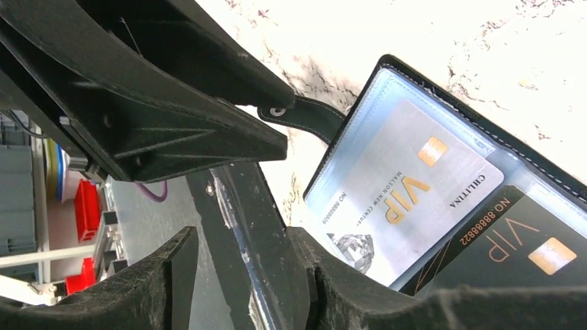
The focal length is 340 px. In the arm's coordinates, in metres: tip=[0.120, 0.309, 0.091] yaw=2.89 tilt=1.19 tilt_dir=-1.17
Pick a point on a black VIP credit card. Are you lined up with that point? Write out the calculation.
Black VIP credit card: pixel (514, 248)
Spot straight below the gripper: (349, 218)
Gap right in the image ≈ 0.078 m
Gap up in the image ≈ -0.003 m
Image right, in the arm's axes = (cos(yaw), sin(yaw)) = (cos(2.89), sin(2.89)) = (-0.969, 0.249)
Image up, in the arm's axes = (-sin(yaw), cos(yaw)) = (-0.249, -0.969)
Move = gap right · image right + gap up · image up = 0.078 · (-0.969, 0.249) + (-0.003) · (-0.249, -0.969) = (-0.075, 0.022) m
New position = tip + move = (0.120, 0.309) + (-0.075, 0.022) = (0.045, 0.331) m
Distance to move = √((-0.075)² + 0.022²) = 0.078 m
Lined up (within 0.02 m)? 0.078 ≥ 0.02, so no
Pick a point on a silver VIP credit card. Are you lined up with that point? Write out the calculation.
Silver VIP credit card: pixel (420, 179)
Spot straight below the gripper: (349, 218)
Gap right in the image ≈ 0.041 m
Gap up in the image ≈ 0.022 m
Image right, in the arm's axes = (cos(yaw), sin(yaw)) = (cos(2.89), sin(2.89)) = (-0.969, 0.249)
Image up, in the arm's axes = (-sin(yaw), cos(yaw)) = (-0.249, -0.969)
Move = gap right · image right + gap up · image up = 0.041 · (-0.969, 0.249) + 0.022 · (-0.249, -0.969) = (-0.045, -0.011) m
New position = tip + move = (0.120, 0.309) + (-0.045, -0.011) = (0.075, 0.298) m
Distance to move = √((-0.045)² + (-0.011)²) = 0.046 m
Lined up (within 0.02 m)? 0.046 ≥ 0.02, so no
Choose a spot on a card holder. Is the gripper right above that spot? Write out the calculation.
Card holder: pixel (410, 128)
Spot straight below the gripper: (349, 218)
Gap right in the image ≈ 0.038 m
Gap up in the image ≈ 0.045 m
Image right, in the arm's axes = (cos(yaw), sin(yaw)) = (cos(2.89), sin(2.89)) = (-0.969, 0.249)
Image up, in the arm's axes = (-sin(yaw), cos(yaw)) = (-0.249, -0.969)
Move = gap right · image right + gap up · image up = 0.038 · (-0.969, 0.249) + 0.045 · (-0.249, -0.969) = (-0.048, -0.034) m
New position = tip + move = (0.120, 0.309) + (-0.048, -0.034) = (0.072, 0.275) m
Distance to move = √((-0.048)² + (-0.034)²) = 0.059 m
Lined up (within 0.02 m)? 0.059 ≥ 0.02, so no
